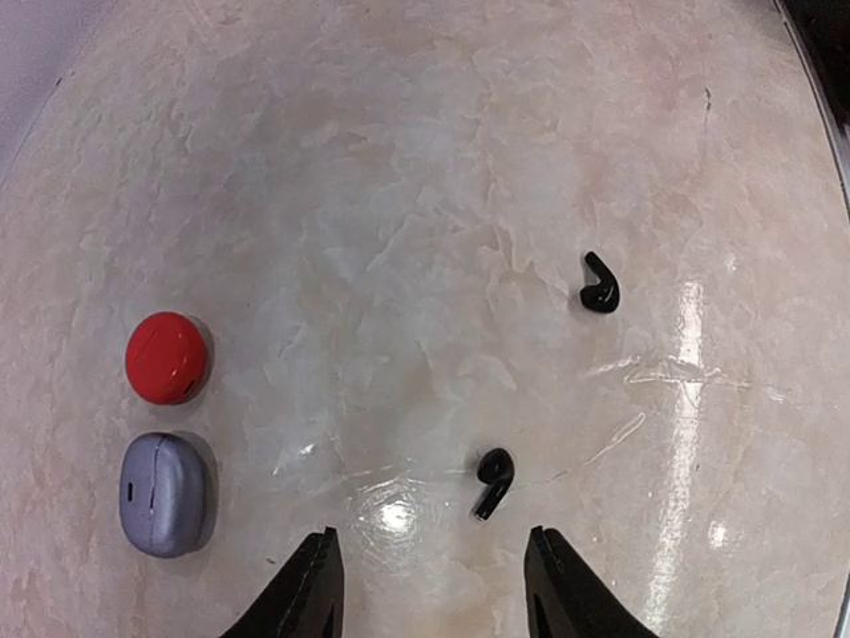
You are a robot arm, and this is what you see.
distance gripper fingertips→the closed red case at (168, 358)?
[1] 7.1 centimeters
[2] 11.3 centimeters
[3] 18.2 centimeters
[4] 4.4 centimeters
3
distance gripper fingertips→the closed grey case at (168, 475)?
[1] 58.6 centimeters
[2] 30.3 centimeters
[3] 113.2 centimeters
[4] 15.7 centimeters
4
